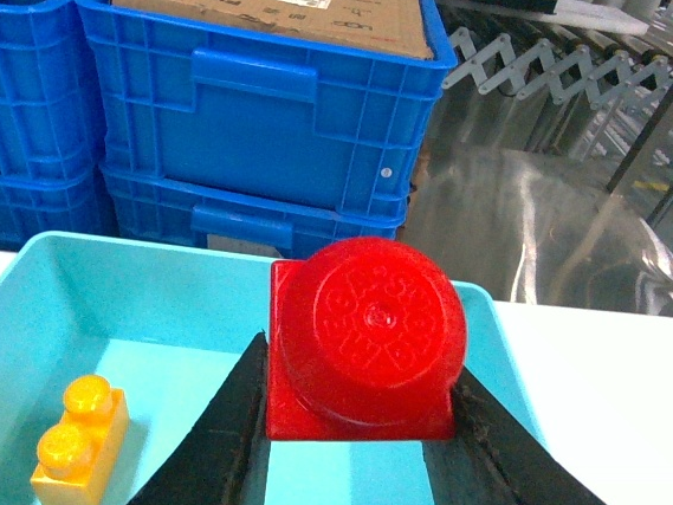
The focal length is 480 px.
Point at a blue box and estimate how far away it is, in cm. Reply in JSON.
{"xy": [232, 109], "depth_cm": 42.0}
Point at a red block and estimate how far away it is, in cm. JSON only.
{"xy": [367, 355], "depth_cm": 6.9}
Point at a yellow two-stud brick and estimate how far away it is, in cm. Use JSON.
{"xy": [77, 452], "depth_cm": 25.2}
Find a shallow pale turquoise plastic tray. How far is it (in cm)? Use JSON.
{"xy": [159, 318], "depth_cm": 36.2}
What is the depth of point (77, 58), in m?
0.416
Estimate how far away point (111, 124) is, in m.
0.448
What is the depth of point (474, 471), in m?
0.074
